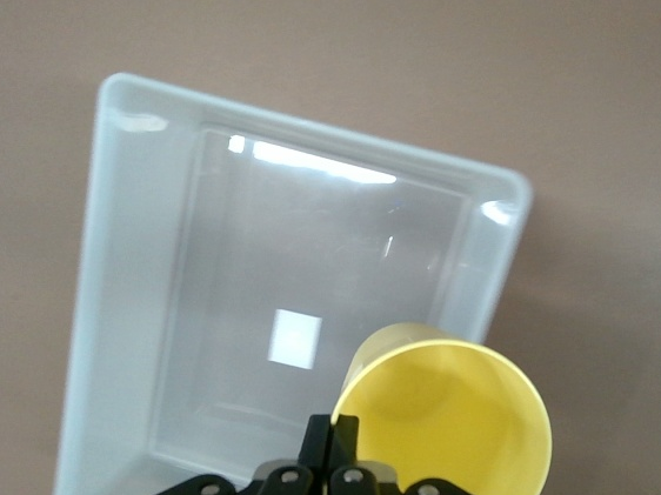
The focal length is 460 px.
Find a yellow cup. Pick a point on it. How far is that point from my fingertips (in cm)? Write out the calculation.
Where the fingertips would meet: pixel (332, 458), depth ≈ 16.4 cm
Yellow cup: pixel (447, 409), depth ≈ 22.8 cm
Ahead = object depth - fingertip depth = 22.8 - 16.4 = 6.4 cm
Right of the fingertips ≈ 5.4 cm
Down from the fingertips ≈ 0.0 cm
Straight-line distance = √(ahead² + right² + down²) = √(6.4² + 5.4² + 0.0²) = 8.4 cm
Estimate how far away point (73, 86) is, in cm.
35.0
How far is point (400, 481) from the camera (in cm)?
19.9
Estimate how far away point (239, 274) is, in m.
0.369
